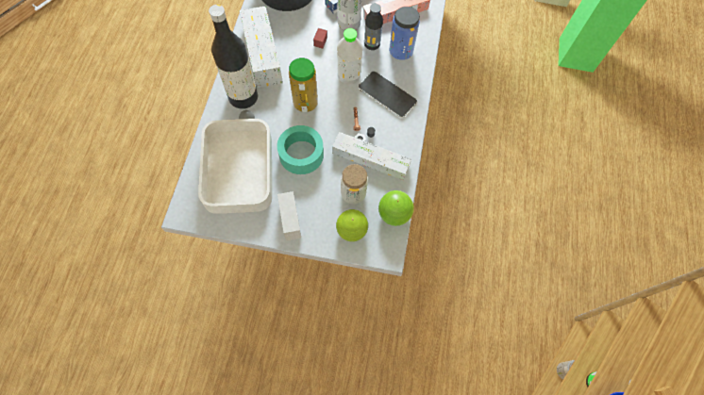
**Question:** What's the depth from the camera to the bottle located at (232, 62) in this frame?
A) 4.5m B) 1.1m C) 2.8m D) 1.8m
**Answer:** B) 1.1m

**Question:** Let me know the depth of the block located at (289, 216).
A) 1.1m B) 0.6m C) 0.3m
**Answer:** A) 1.1m

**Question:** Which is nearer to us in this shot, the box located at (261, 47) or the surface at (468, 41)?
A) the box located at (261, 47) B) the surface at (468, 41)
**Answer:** A) the box located at (261, 47)

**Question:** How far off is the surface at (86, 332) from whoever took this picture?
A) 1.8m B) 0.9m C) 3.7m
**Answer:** A) 1.8m

